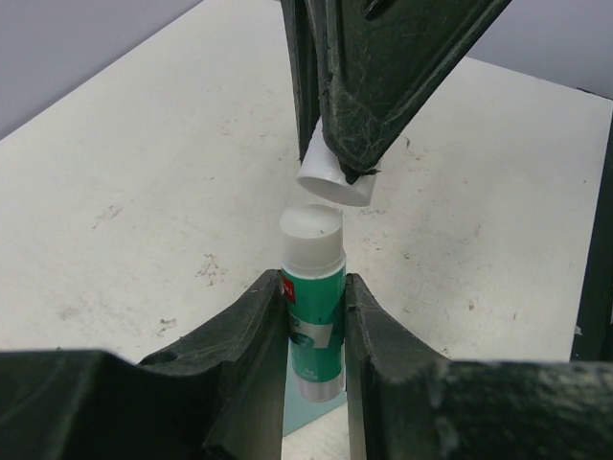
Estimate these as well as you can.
Camera-to-point at (x=560, y=306) range in centimeters?
40.0 centimeters
Along the viewing direction, how far away is the point at (x=588, y=238) in centimeters?
44.7 centimeters
Check which of the point at (x=370, y=366) and the point at (x=315, y=261) is farther from the camera.
The point at (x=315, y=261)
In this picture, how far from the camera is the point at (x=347, y=24) in centimeters?
9.4 centimeters
Work out which of the point at (x=446, y=216) and the point at (x=461, y=300) is closer to the camera.
The point at (x=461, y=300)
how far is it the point at (x=560, y=306) to the point at (x=370, y=366)
Report lengths in centimeters.
41.7 centimeters
